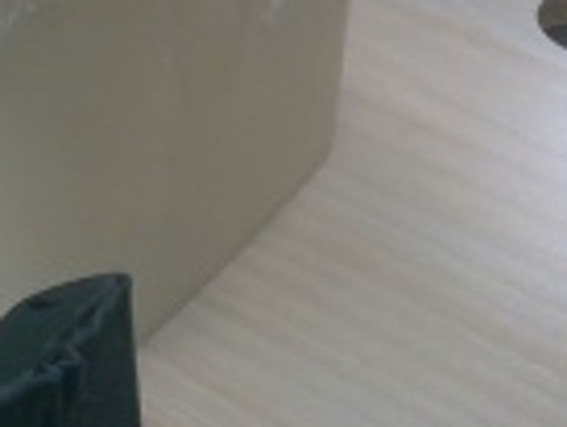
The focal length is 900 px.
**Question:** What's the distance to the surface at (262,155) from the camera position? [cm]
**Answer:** 26.2 cm

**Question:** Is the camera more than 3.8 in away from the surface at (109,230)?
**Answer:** Yes

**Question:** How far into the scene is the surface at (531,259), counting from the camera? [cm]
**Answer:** 27.6 cm

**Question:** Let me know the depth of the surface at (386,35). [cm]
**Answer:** 35.6 cm

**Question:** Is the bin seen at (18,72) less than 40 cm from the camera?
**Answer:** Yes

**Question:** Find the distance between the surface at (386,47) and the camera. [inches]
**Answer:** 13.8 in

